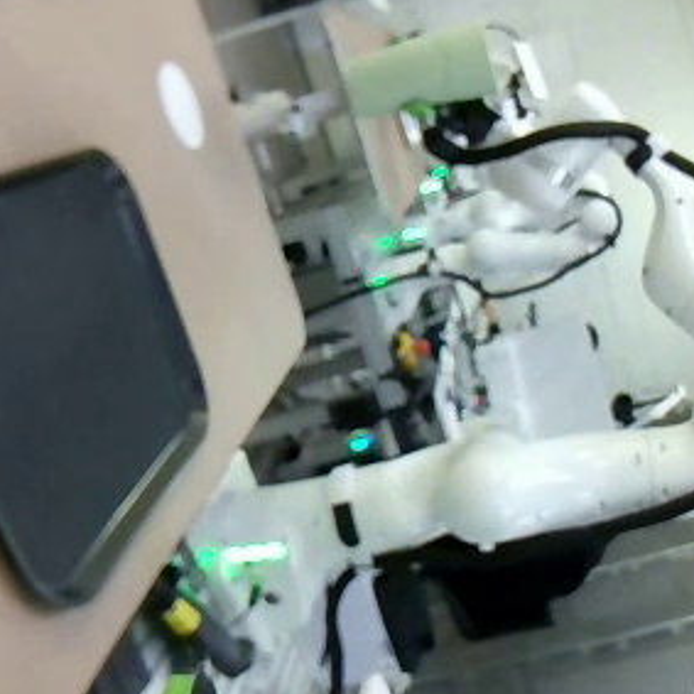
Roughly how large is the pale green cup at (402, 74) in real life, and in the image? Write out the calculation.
Physical size ≈ 16.5 cm
Edge pixels: (347, 86), (491, 57)
Size in pixels = sqrt((491 - 347)^2 + (86 - 57)^2) = 147 px
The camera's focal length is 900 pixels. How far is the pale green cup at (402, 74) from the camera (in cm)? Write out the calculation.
Distance = focal length * physical size / size in pixels = 900 * 16.5 / 147 = 101.0 cm
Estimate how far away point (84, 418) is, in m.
0.60
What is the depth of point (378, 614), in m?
2.55
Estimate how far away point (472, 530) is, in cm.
99.6
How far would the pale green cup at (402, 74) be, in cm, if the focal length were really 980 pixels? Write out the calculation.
Distance = focal length * physical size / size in pixels = 980 * 16.5 / 147 = 110.0 cm
